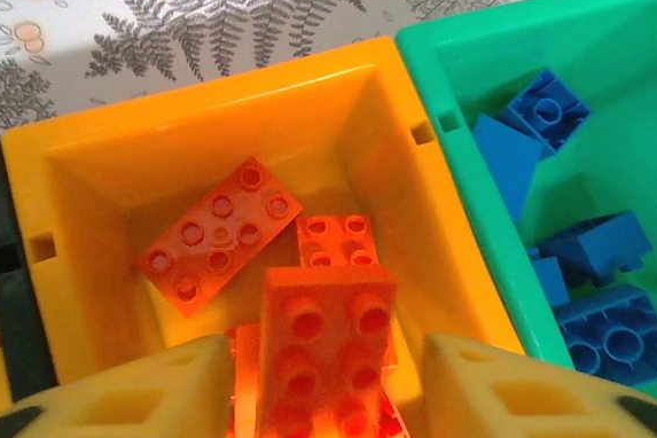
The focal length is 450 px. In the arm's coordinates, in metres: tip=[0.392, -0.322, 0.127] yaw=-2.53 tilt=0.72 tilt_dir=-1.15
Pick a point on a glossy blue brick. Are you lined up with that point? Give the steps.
Glossy blue brick: pixel (548, 112)
Spot straight below the gripper: (324, 352)
Error right in the picture ≈ 0.123 m
Error up in the picture ≈ 0.099 m
Picture right, in the arm's axes = (cos(yaw), sin(yaw)) = (cos(-2.53), sin(-2.53)) = (-0.819, -0.574)
Picture up, in the arm's axes = (-sin(yaw), cos(yaw)) = (0.574, -0.819)
Move = error right × picture right + error up × picture up = 0.123 × (-0.819, -0.574) + 0.099 × (0.574, -0.819) = (-0.044, -0.152) m
New position = tip + move = (0.392, -0.322) + (-0.044, -0.152) = (0.348, -0.474) m
Distance to move = √((-0.044)² + (-0.152)²) = 0.158 m
Lined up (within 0.02 m)? 0.158 ≥ 0.02, so no
